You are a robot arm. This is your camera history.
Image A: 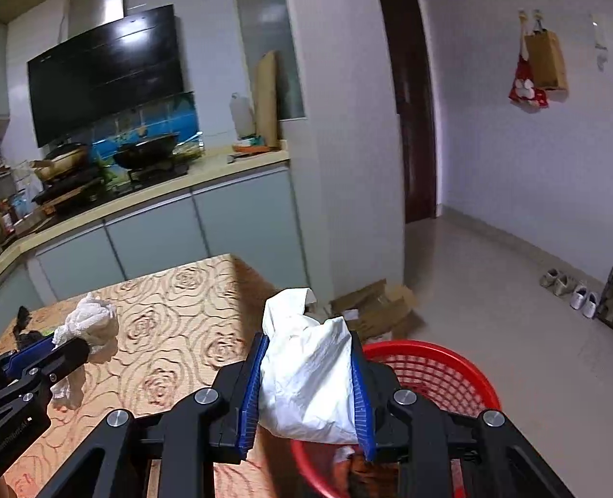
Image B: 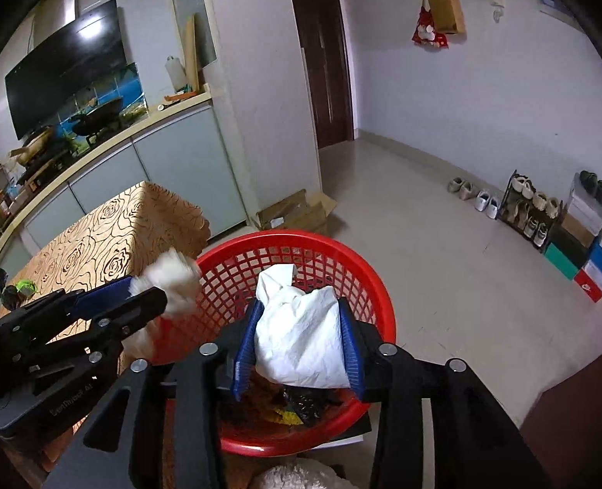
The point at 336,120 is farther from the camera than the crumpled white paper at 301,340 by 1.85 m.
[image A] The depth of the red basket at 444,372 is 0.29 m.
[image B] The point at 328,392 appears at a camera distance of 0.17 m.
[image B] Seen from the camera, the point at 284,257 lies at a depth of 0.26 m.
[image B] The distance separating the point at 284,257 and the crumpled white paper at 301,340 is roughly 0.17 m.
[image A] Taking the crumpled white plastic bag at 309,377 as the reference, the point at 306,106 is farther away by 0.71 m.
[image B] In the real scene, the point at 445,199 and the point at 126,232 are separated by 1.58 m, point to point.
